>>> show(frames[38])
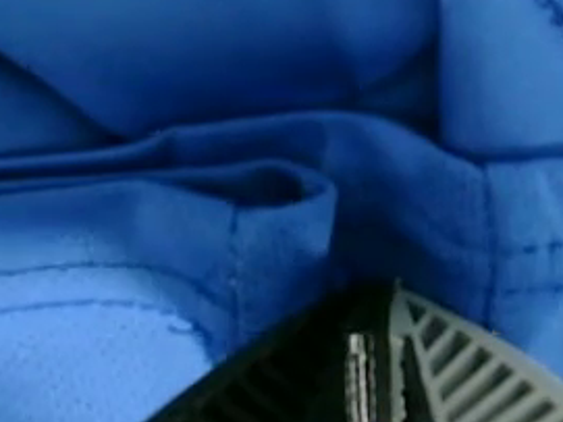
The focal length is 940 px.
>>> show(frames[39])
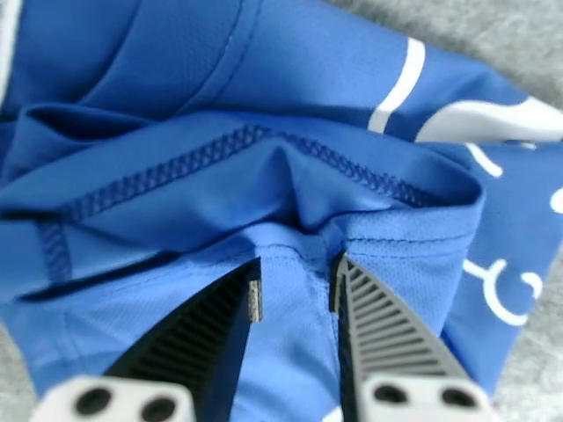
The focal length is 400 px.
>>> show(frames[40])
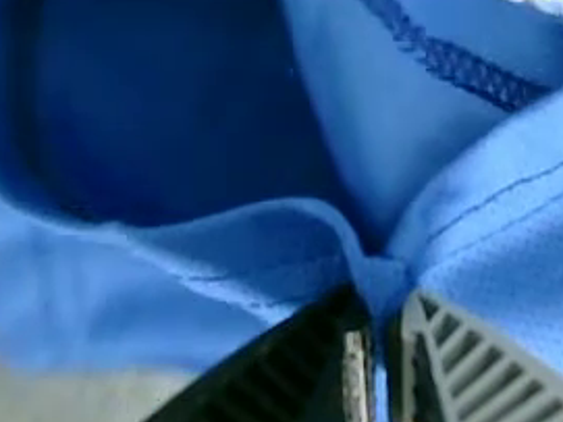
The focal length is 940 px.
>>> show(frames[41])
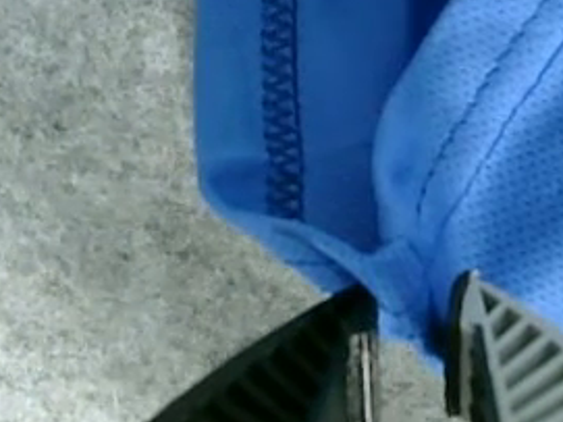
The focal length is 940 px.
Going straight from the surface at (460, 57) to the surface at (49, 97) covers 9 cm.
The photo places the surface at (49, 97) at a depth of 20 cm.
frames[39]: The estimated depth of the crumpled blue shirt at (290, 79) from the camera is 11 cm.
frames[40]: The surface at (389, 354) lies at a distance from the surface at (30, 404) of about 13 cm.
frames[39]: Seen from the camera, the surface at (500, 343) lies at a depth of 13 cm.
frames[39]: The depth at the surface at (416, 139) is 12 cm.
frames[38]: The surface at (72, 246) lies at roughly 12 cm from the camera.
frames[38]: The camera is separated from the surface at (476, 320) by 12 cm.
